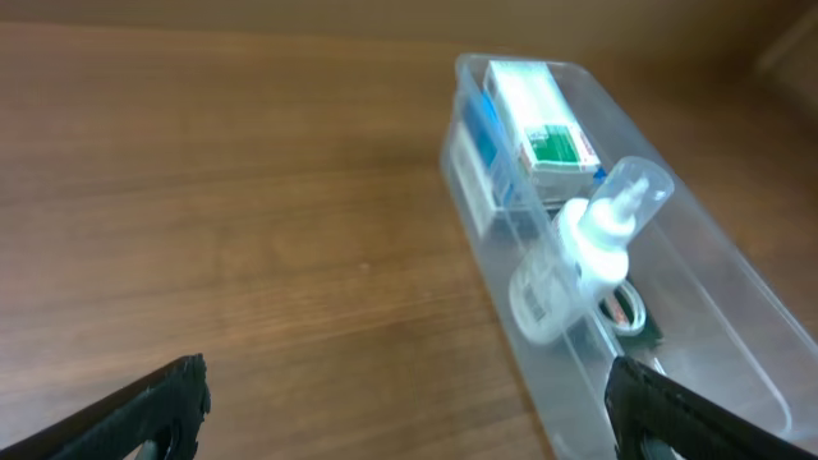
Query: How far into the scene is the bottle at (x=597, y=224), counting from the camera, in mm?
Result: 230 millimetres.
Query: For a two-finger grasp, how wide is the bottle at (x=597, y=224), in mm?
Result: 51 millimetres.
